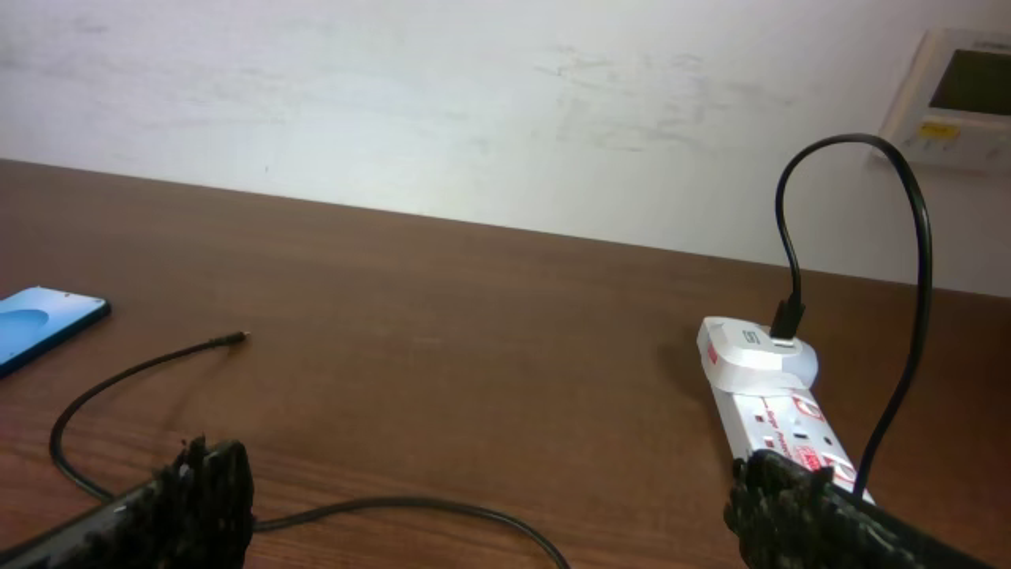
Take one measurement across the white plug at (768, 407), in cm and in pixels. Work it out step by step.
True size: about 6.7 cm
Endpoints: (723, 423), (810, 393)
Apparent size = sqrt((810 - 723)^2 + (423 - 393)^2) = 92 px
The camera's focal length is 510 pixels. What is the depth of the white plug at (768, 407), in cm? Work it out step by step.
Depth = focal length * true size / apparent size = 510 * 6.7 / 92 = 37.1 cm
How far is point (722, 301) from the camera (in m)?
0.53
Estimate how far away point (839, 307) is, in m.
0.54
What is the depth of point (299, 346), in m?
0.39
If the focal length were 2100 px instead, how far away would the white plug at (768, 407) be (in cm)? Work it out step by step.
Depth = focal length * true size / apparent size = 2100 * 6.7 / 92 = 152.9 cm
